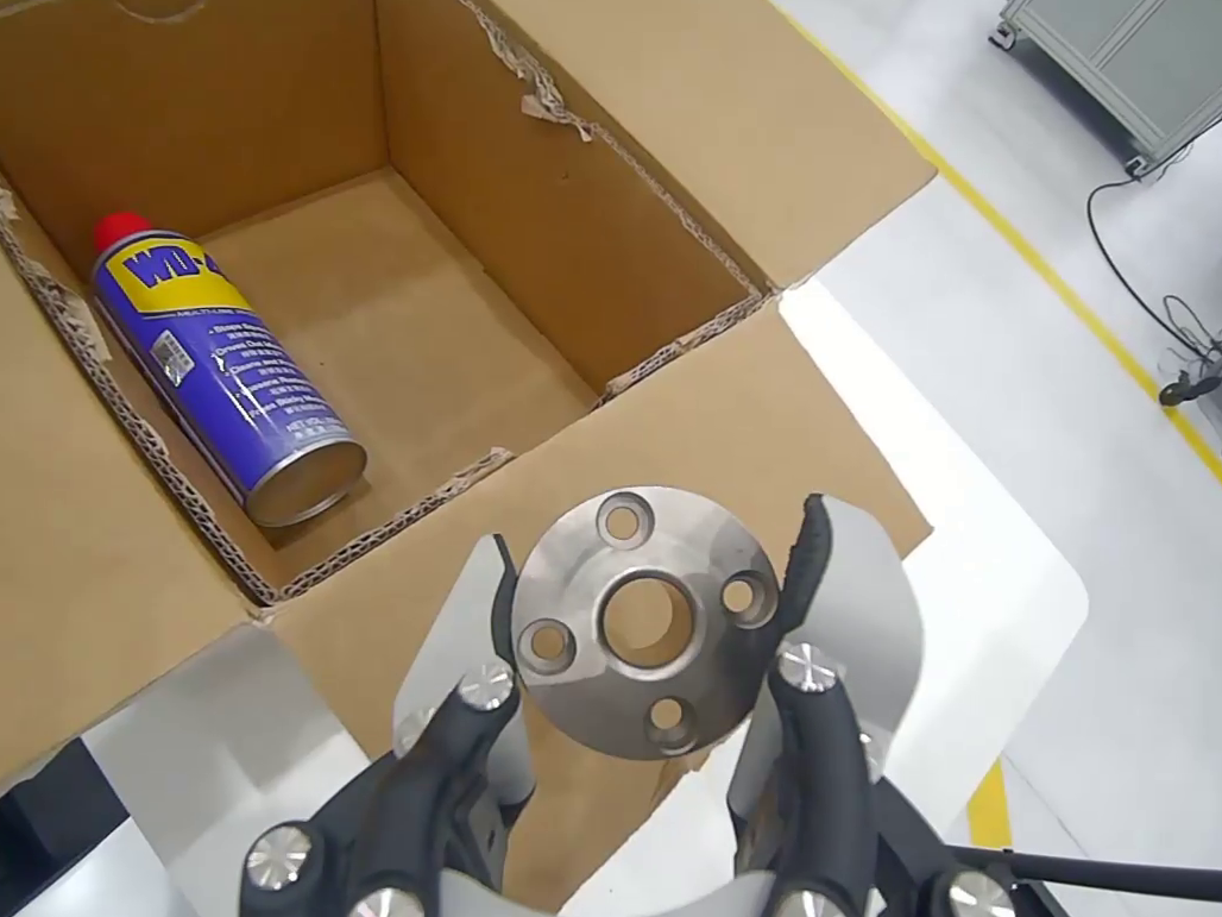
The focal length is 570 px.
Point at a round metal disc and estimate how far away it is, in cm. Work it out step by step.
Position in the image: (619, 702)
Edge pixels: (645, 487), (645, 759)
Apparent span = 759 - 487 = 272 px
Physical span: about 5.2 cm
Distance = focal length * physical span / apparent span = 570 * 5.2 / 272 = 10.9 cm
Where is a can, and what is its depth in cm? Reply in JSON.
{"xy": [218, 366], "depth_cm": 26.7}
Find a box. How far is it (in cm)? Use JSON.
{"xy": [524, 192], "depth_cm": 32.2}
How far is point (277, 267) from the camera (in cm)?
36.1
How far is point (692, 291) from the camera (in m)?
0.275
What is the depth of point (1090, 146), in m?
2.246
